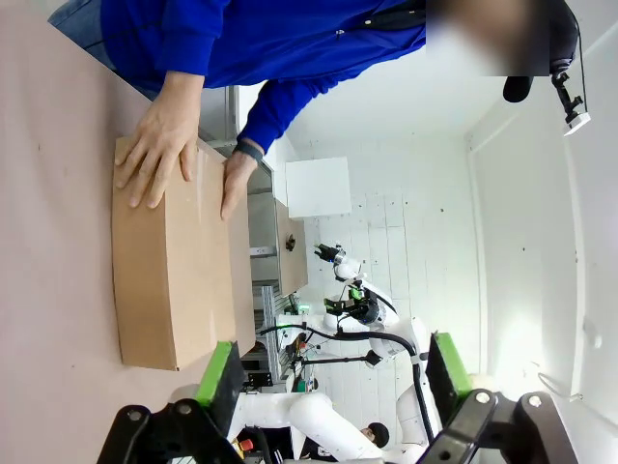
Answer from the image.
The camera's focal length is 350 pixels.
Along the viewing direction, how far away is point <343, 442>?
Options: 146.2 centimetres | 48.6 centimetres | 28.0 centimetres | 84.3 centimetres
84.3 centimetres
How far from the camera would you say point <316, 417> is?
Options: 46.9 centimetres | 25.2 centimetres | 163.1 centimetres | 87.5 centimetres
87.5 centimetres
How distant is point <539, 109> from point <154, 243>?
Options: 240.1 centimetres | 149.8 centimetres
240.1 centimetres
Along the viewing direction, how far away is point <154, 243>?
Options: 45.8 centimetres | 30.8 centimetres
45.8 centimetres
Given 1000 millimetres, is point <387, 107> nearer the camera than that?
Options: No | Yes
No
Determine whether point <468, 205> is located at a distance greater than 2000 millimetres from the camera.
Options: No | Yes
Yes
